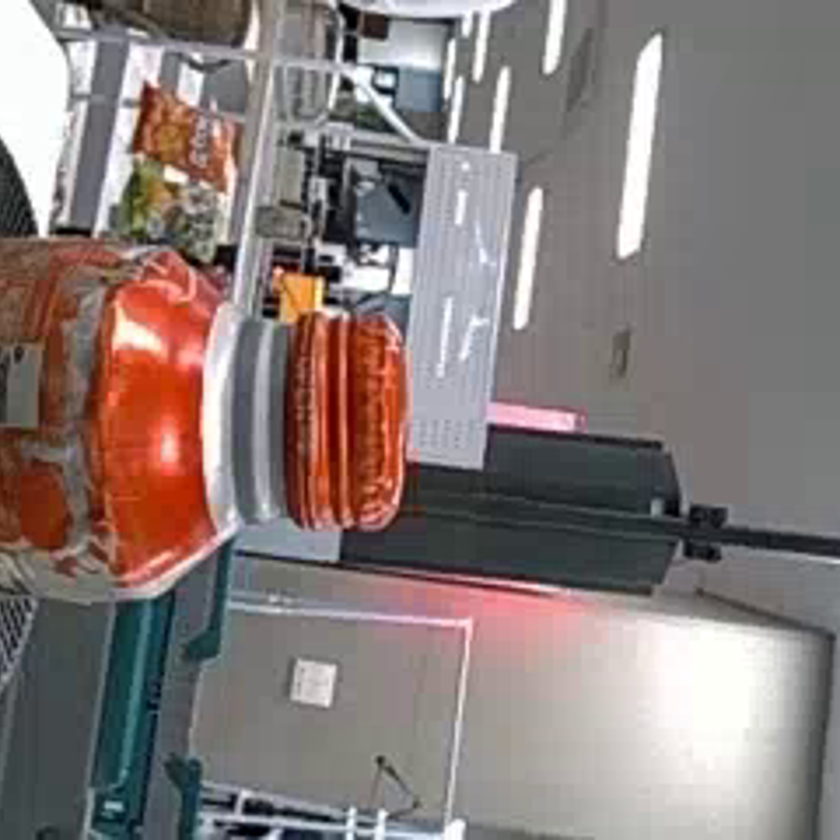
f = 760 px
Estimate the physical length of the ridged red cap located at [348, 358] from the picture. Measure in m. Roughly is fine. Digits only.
0.04
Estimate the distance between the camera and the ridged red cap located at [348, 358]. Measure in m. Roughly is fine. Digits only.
0.13
